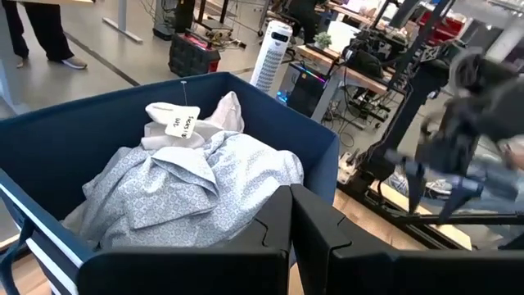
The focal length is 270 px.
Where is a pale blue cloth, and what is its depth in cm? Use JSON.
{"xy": [175, 197], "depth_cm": 30.3}
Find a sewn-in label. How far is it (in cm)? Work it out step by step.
Position in the image: (184, 114)
Edge pixels: (171, 117), (194, 124)
Span in pixels = √((194 - 171)² + (124 - 117)²) = 24 px
Physical span ≈ 3.4 cm
Distance from the camera = focal length · physical span / span in pixels = 270 · 3.4 / 24 = 38.2 cm
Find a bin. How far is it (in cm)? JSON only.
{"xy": [60, 142], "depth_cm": 30.4}
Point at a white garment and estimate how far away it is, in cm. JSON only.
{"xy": [224, 120], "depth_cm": 47.6}
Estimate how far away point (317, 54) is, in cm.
213.2
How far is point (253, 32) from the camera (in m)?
4.774
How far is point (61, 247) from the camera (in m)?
0.202
